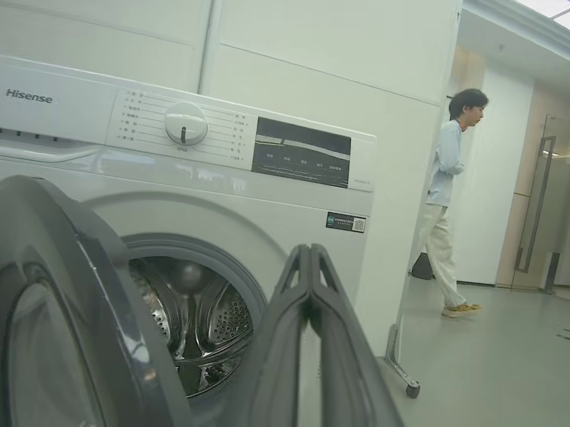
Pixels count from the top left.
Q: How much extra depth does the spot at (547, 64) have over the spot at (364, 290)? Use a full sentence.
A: The difference in camera distance, the spot at (547, 64) minus the spot at (364, 290), is 1.49 m.
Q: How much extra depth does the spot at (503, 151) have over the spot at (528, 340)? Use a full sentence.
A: The difference in camera distance, the spot at (503, 151) minus the spot at (528, 340), is 1.20 m.
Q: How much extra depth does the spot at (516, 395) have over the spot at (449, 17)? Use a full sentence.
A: The difference in camera distance, the spot at (516, 395) minus the spot at (449, 17), is 0.20 m.
